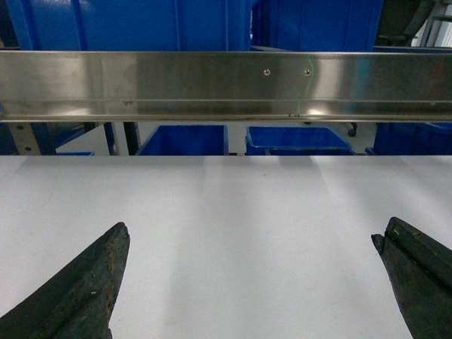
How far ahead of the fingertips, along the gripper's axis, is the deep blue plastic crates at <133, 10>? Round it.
14 in
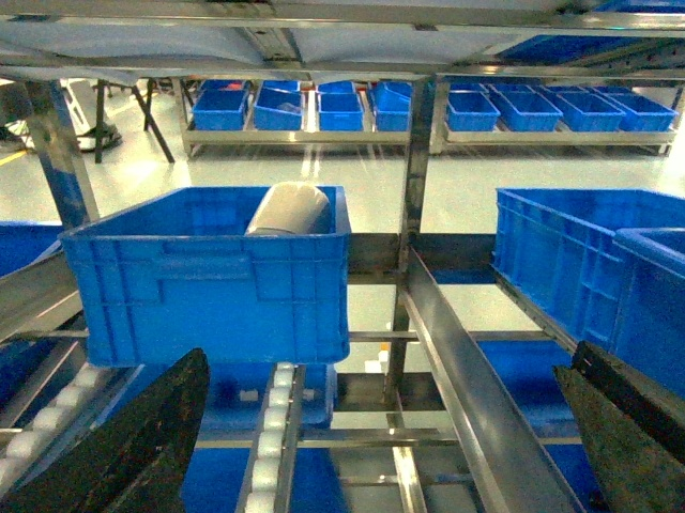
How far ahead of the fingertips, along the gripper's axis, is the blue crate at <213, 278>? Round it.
13 in
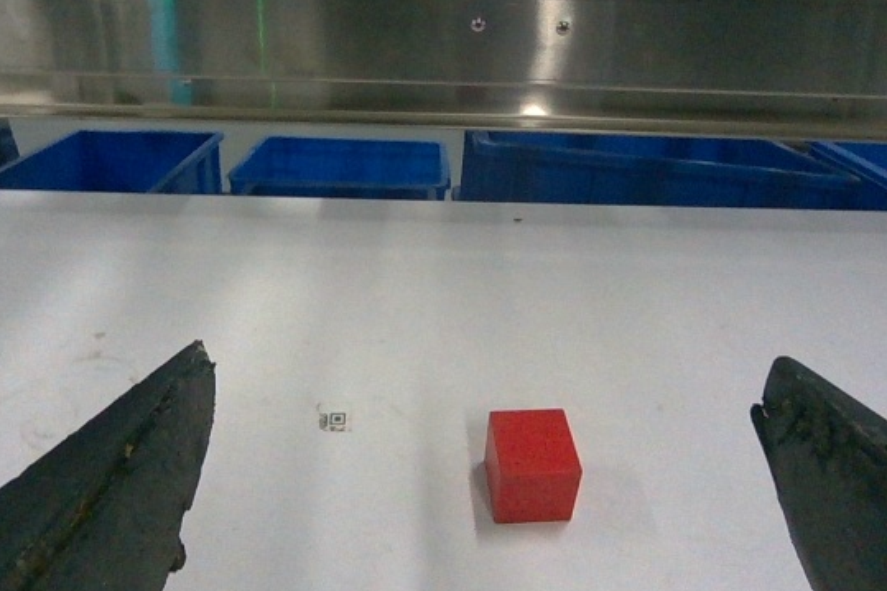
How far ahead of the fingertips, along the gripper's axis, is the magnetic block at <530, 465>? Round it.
5 in
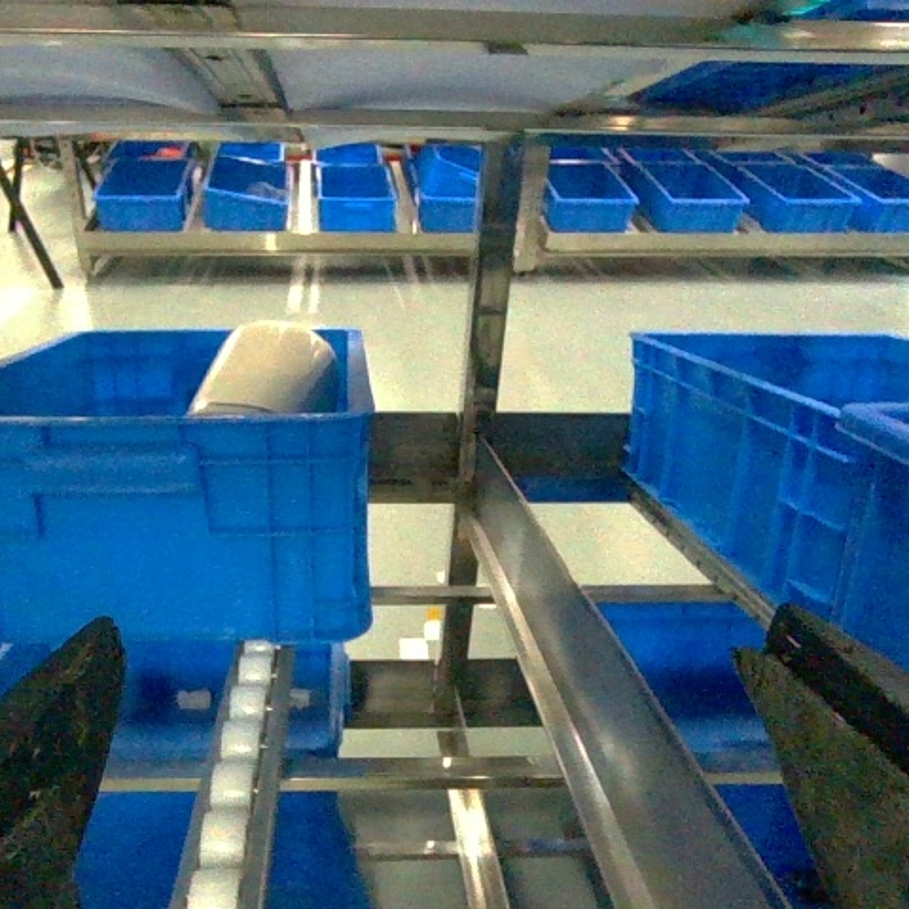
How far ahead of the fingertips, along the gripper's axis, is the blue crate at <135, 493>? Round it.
13 in
